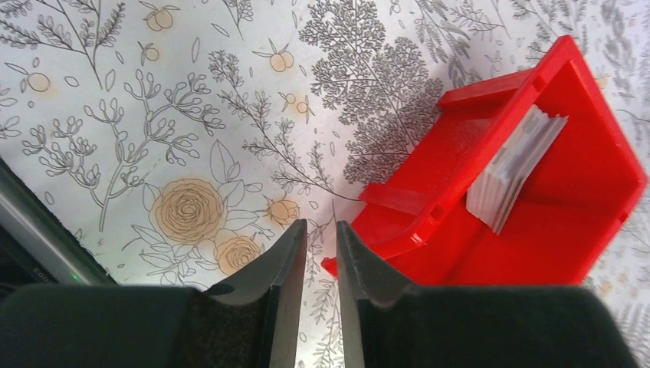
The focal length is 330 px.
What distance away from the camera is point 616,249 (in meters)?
0.33

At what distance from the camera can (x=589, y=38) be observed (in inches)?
11.32

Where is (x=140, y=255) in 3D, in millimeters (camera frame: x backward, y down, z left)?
(-186, 39, 106)

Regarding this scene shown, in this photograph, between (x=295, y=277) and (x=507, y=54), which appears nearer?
(x=295, y=277)

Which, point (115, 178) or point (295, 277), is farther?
point (115, 178)

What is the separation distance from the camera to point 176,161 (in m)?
0.19

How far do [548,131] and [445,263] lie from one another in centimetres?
11.9

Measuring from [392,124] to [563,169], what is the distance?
0.410 feet

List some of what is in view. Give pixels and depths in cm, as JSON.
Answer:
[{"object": "red bin", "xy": [567, 230], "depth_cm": 21.8}]

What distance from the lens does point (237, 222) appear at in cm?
20.2

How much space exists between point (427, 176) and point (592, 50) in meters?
0.23

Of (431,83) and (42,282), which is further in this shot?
(431,83)

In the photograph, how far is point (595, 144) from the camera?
7.97 inches

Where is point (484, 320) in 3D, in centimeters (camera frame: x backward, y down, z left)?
(-3.1, 1.3, -1.5)

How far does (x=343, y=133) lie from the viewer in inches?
8.62

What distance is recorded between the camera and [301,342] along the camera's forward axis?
8.83 inches

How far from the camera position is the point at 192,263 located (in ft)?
0.64

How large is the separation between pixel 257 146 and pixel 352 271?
0.431ft
